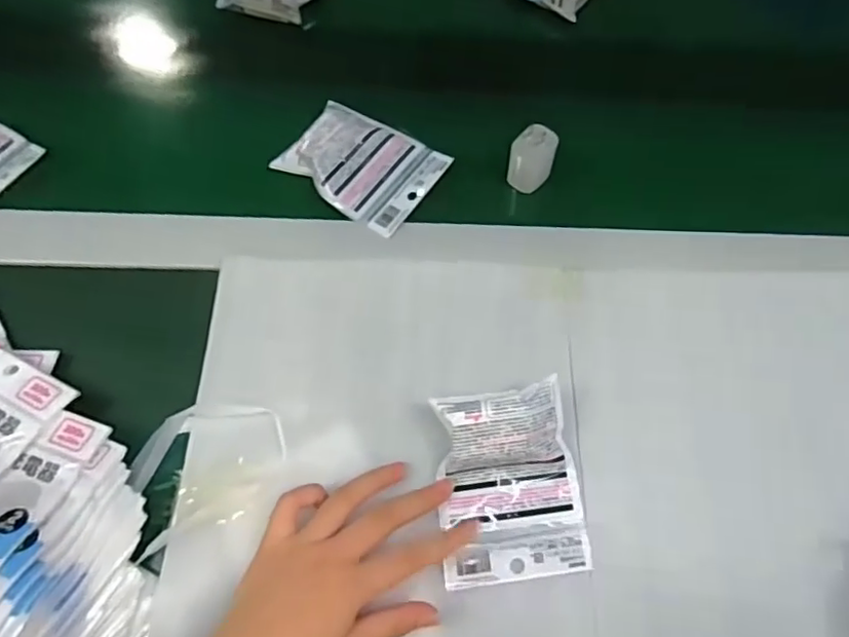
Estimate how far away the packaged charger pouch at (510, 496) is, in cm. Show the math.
Opposite edges: (492, 392), (521, 581)
Physical span ≈ 12.9 cm
Span in pixels = √((521 − 492)² + (581 − 392)²) = 191 px
Focal length ≈ 610 px
Depth = focal length × physical span / span in pixels = 610 × 12.9 / 191 = 41.2 cm
